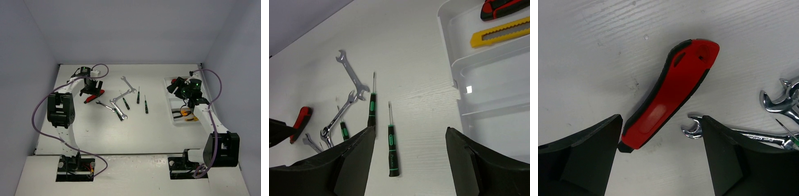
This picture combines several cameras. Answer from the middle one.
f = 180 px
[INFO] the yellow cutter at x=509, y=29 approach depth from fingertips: 17.0 cm
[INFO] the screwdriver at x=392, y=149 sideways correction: left: 3.2 cm
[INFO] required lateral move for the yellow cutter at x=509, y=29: right
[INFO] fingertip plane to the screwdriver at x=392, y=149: 7.7 cm
